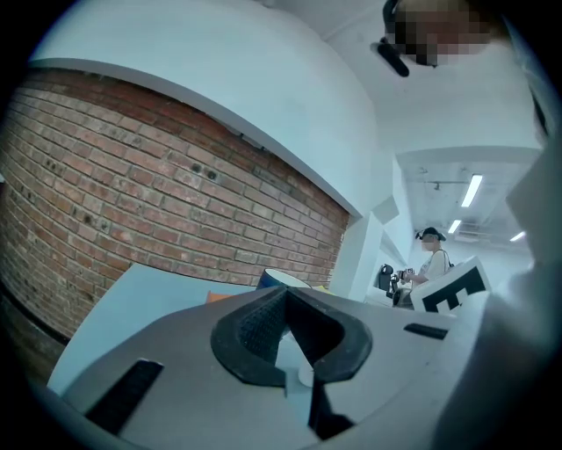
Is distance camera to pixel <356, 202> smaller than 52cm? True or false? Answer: false
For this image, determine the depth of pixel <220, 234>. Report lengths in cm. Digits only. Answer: 53.7
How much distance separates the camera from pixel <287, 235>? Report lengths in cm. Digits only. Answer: 73.6
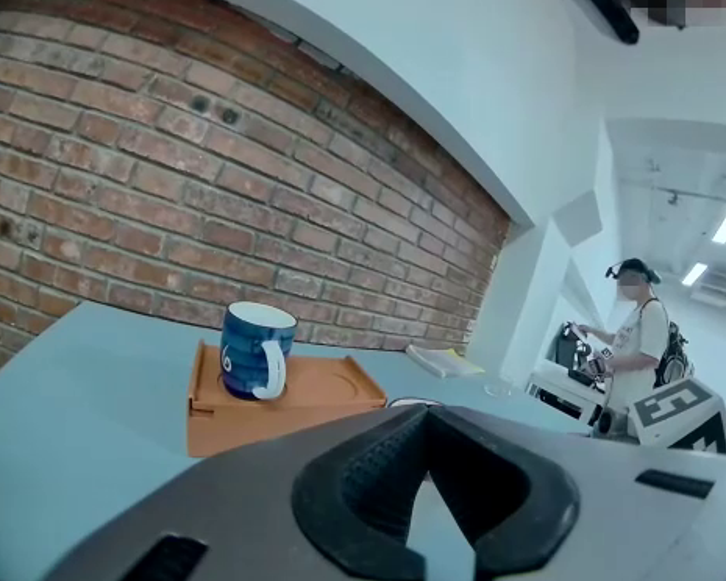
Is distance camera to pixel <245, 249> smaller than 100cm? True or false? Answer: true
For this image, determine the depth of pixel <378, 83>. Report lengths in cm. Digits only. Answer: 45.5
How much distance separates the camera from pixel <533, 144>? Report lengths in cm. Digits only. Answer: 66.9
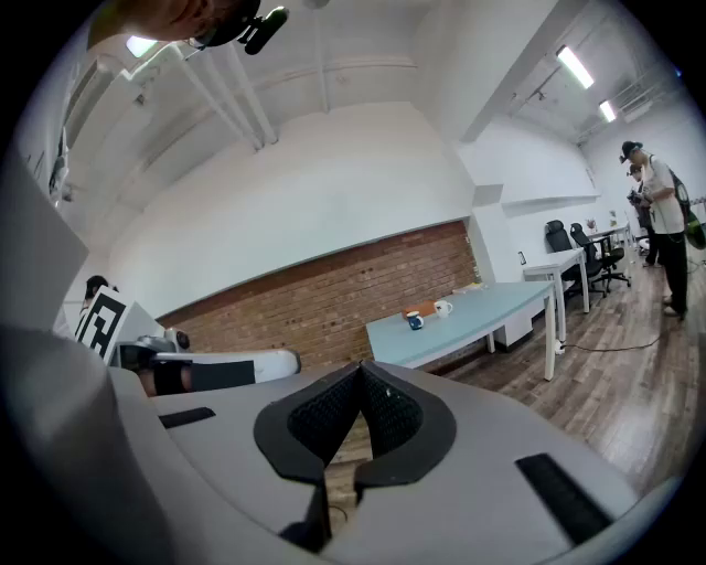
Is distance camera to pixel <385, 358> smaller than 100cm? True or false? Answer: true
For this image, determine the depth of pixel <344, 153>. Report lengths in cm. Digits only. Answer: 134.4
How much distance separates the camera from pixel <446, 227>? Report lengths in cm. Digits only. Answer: 147.4
